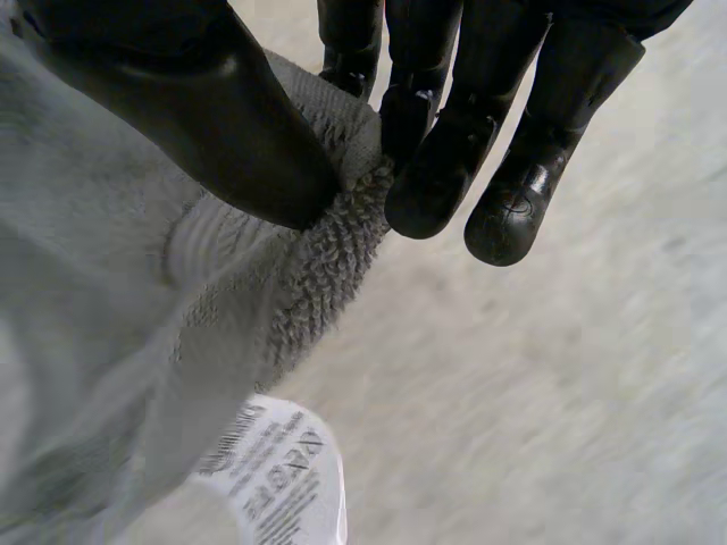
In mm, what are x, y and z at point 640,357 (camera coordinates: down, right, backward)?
(105, 332, -525)

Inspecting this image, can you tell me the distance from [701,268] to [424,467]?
0.424 m

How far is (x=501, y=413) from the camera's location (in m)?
0.501

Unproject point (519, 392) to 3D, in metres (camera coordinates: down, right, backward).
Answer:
(0.141, 0.182, -0.508)

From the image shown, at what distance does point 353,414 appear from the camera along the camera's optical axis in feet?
1.602

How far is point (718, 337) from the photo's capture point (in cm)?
53.6

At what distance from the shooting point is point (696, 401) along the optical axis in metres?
0.517

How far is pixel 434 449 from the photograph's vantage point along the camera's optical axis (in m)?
0.488

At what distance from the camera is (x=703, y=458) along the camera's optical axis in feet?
1.651

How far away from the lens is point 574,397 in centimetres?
51.0

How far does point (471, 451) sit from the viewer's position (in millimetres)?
490

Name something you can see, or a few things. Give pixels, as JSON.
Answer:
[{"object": "towel", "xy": [308, 274]}, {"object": "white care label", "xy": [285, 483]}]

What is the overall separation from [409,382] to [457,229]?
0.190 m

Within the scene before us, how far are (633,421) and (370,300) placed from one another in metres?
0.331

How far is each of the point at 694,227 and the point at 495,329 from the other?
300 mm
